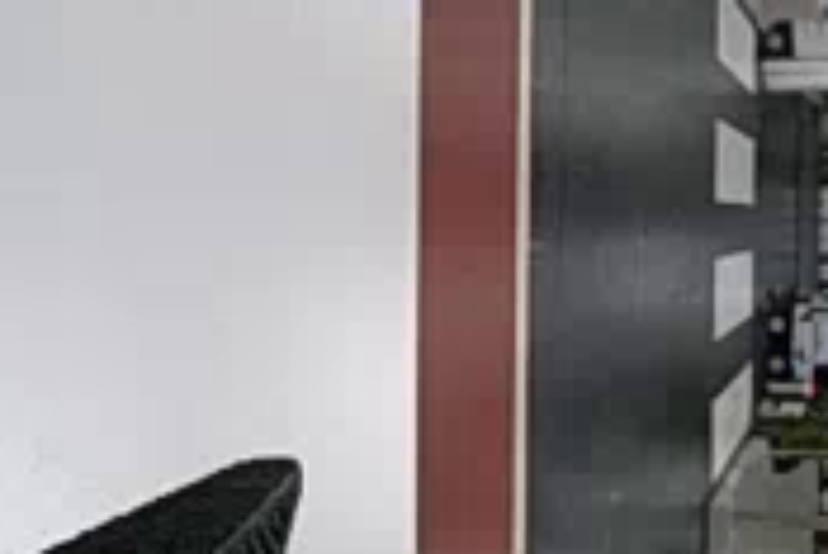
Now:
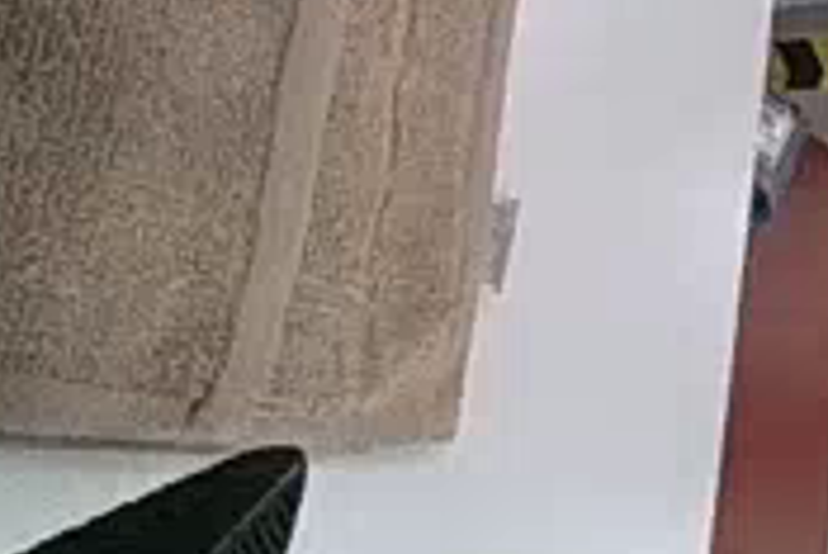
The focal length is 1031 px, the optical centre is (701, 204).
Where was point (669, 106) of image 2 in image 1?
out of view
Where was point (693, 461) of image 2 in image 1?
[400, 83]
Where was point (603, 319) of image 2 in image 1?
out of view
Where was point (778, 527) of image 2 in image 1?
[469, 246]
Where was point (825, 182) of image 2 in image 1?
out of view
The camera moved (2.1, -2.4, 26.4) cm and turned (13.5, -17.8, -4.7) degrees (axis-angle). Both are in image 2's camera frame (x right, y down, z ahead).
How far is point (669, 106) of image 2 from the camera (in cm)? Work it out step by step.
In image 1: out of view, so can't triangulate
Depth ≈ 36.9 cm
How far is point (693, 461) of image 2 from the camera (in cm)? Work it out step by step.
In image 1: (400, 83)
Lens distortion: small
Corrected for the turn = (400, 83) rotated by (-13.5, 17.8, 4.7) degrees = (730, 318)
Disparity in y = 318 - 461 = -143 px
Pixels from centre = 318 - 204 = 114 px
Depth = (focal length · move down - pixels from centre · move ahead) / disparity = (1031 · (-2.4) - 114 · 26.4) / (-143) = (-2474.4 - 3009.6) / (-143) = -5484 / (-143) = 38.3 cm
